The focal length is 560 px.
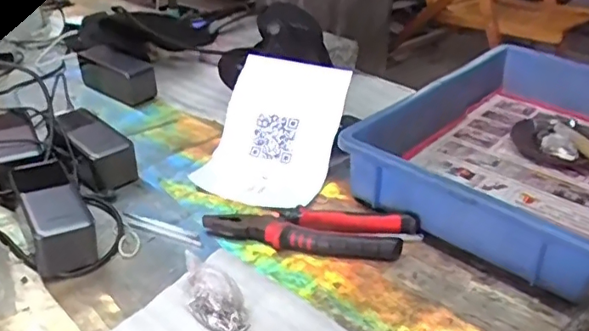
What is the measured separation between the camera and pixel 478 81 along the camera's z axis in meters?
0.820

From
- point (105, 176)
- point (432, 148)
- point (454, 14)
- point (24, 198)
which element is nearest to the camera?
point (24, 198)

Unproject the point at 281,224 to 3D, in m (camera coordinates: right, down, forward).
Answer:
(-0.013, 0.059, 0.569)

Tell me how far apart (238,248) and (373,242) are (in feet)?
0.444

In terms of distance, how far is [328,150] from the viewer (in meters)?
0.689

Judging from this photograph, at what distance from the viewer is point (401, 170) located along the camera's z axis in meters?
0.566

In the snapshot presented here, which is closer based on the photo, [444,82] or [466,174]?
[466,174]

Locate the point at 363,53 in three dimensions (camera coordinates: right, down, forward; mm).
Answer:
(293, -473, 2393)

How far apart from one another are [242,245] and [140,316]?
124mm

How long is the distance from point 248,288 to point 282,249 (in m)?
0.063

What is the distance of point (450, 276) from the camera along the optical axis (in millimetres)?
547

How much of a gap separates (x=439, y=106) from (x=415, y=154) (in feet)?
0.281

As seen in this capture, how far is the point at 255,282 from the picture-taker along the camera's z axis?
52.7 cm

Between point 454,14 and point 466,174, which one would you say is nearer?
point 466,174

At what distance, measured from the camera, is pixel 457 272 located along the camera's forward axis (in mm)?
551

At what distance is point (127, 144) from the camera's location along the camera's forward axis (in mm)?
649

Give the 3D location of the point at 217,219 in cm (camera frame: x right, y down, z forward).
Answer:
(-7.9, 5.6, 58.4)

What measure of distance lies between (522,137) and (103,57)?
623 mm

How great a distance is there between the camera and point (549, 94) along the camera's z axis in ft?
3.122

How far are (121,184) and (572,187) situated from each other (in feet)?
1.760

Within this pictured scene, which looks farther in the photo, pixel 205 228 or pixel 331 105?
pixel 331 105

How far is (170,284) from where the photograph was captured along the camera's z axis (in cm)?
53.0

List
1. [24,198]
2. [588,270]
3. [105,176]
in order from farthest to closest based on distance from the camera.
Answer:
1. [105,176]
2. [24,198]
3. [588,270]
